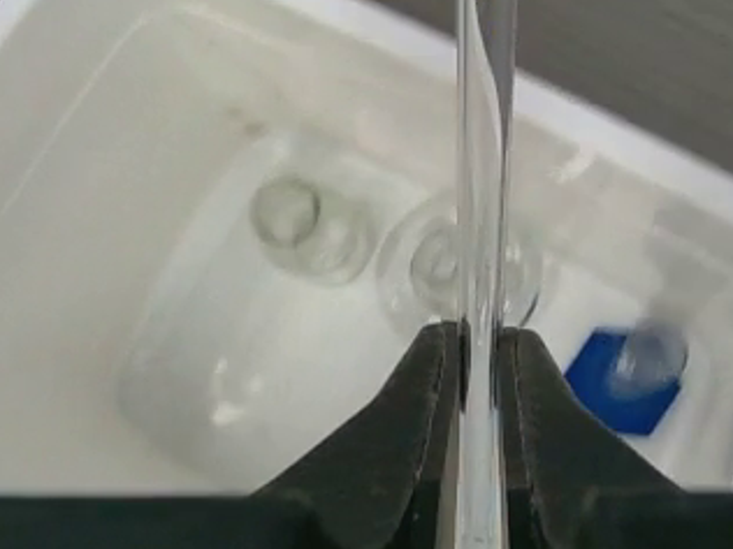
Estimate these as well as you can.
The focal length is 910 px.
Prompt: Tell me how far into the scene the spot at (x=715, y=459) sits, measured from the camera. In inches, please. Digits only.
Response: 16.8

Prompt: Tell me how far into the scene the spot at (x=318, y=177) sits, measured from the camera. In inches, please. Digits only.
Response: 19.7

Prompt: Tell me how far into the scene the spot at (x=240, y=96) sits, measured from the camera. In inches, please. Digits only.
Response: 18.3

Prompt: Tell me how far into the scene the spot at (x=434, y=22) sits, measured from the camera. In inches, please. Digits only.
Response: 19.7

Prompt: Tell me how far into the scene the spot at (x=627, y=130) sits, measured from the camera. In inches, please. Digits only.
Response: 11.3

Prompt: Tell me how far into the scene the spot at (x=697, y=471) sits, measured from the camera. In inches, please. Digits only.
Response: 16.8

